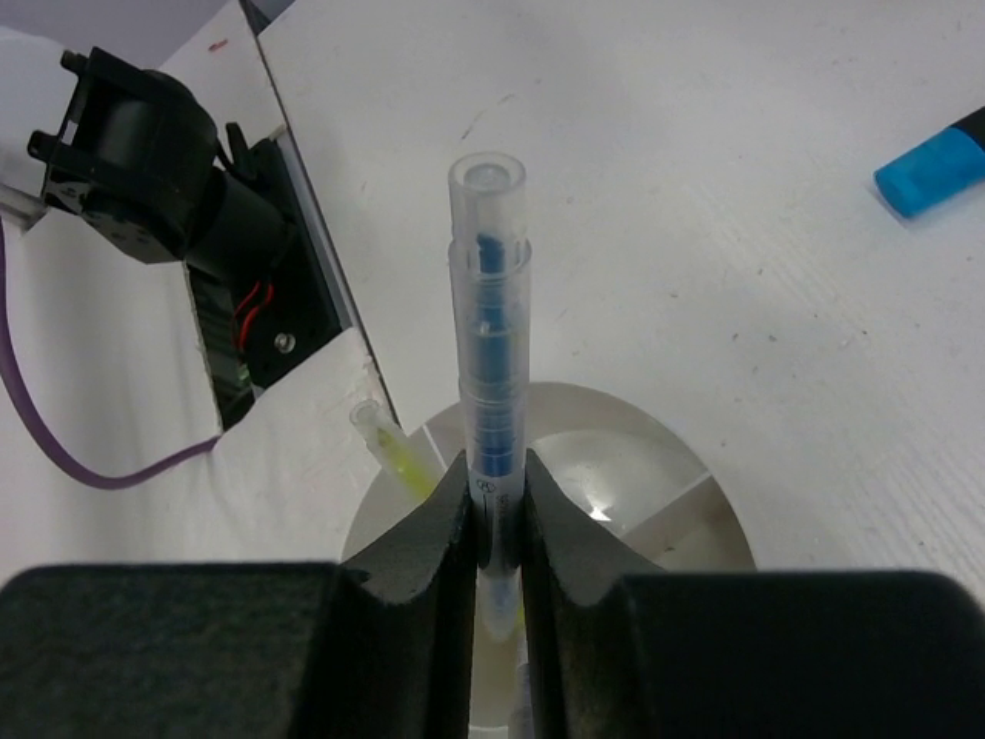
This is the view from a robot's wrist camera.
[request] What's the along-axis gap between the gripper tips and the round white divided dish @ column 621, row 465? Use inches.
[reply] 2.1
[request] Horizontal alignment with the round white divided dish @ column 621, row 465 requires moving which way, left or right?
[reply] right
